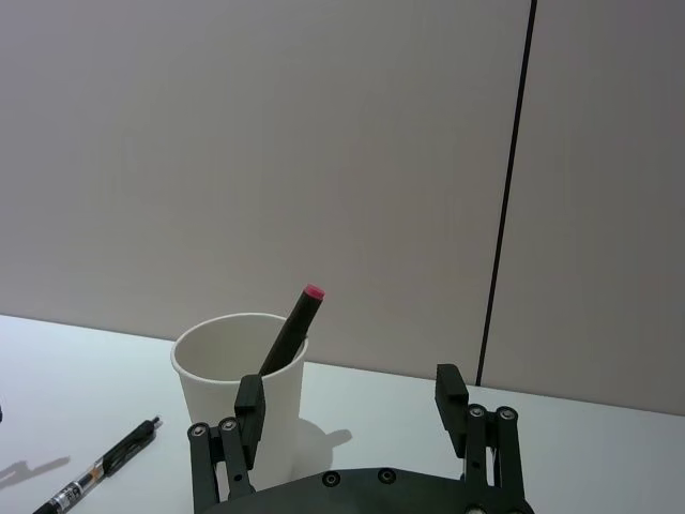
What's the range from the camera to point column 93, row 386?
Close to 411 mm.

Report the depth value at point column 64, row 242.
Maybe 484 mm.

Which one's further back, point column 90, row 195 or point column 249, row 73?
Point column 90, row 195.

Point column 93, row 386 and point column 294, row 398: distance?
It's about 252 mm.

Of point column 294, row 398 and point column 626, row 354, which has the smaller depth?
It looks like point column 294, row 398 is nearer.

